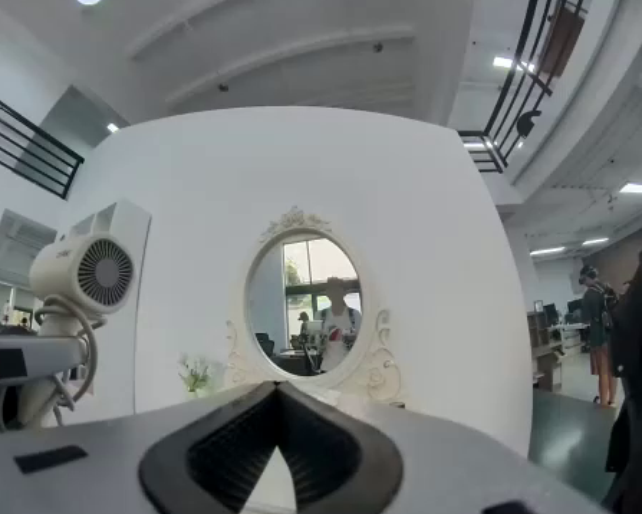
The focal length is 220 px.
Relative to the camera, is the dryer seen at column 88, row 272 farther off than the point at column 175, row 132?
no
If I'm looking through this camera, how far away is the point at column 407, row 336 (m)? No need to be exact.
0.72 metres
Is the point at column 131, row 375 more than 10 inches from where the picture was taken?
yes
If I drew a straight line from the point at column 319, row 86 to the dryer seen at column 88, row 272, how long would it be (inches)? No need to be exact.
193 inches
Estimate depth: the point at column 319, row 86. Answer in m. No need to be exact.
3.70 metres
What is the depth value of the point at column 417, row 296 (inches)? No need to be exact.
30 inches
